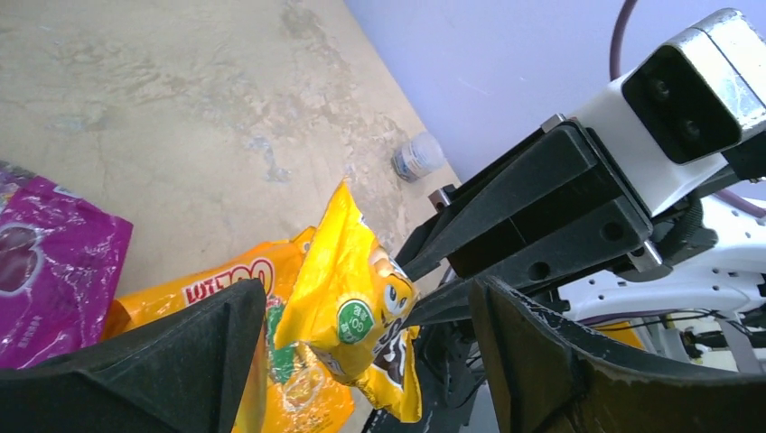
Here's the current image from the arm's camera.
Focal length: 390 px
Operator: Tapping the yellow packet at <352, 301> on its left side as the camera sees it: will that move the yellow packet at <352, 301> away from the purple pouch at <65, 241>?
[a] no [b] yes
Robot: b
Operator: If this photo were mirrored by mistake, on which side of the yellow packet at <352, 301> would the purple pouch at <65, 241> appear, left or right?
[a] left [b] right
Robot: b
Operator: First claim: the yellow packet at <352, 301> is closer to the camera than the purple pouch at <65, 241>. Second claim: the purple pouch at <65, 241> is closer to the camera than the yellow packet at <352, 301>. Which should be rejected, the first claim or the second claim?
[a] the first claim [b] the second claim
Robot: b
